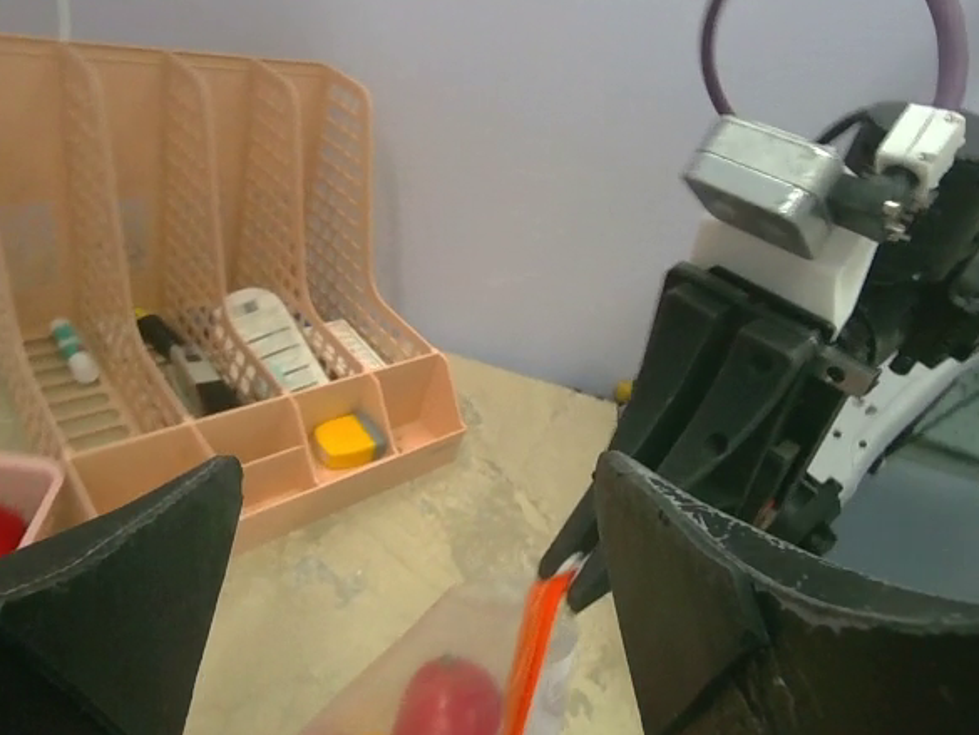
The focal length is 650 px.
whats the distance gripper tips -> the stiff orange zip strip
Report lengths in inches. Roughly is fine. Return JSON. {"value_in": 5}
Compute the distance between the fingertips and the fruit at [445, 729]. Report lengths in inches. Roughly is fine. Return JSON. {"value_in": 7}
